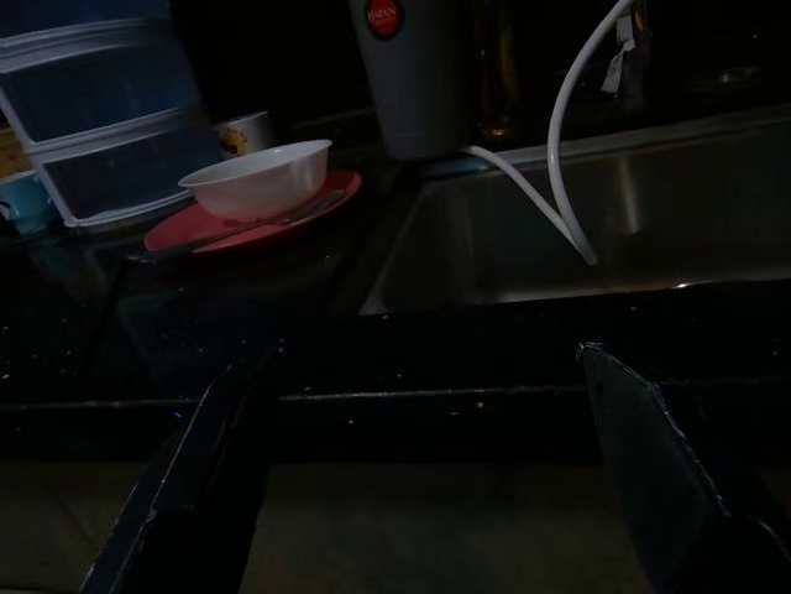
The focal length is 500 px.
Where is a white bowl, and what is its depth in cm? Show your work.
Location: (262, 185)
Edges: (200, 202), (325, 167)
Apparent size = √((325 - 200)² + (202 - 167)²) = 130 px
Real size ≈ 12.2 cm
Distance from the camera = focal length × real size / apparent size = 500 × 12.2 / 130 = 46.9 cm
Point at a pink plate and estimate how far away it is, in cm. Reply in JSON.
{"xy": [190, 223], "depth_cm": 51.1}
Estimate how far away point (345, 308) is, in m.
0.304
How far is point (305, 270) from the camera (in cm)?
34.6
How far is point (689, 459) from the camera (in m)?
0.070
